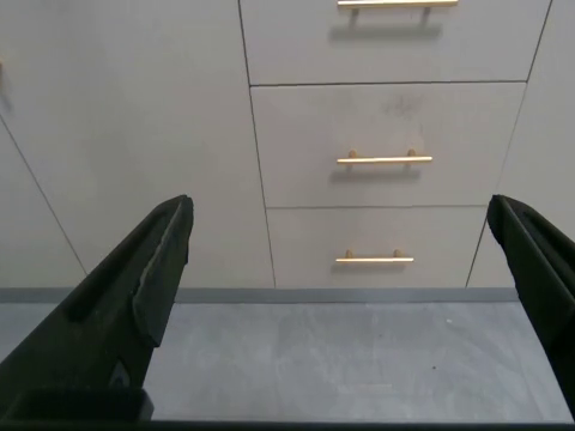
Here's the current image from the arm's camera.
* **point [355, 158] z-depth (centimeters):** 66
* **the drawers @ [386, 144] range from camera (centimeters):** 64
* **lens-to-point [0, 311] distance (centimeters):** 96
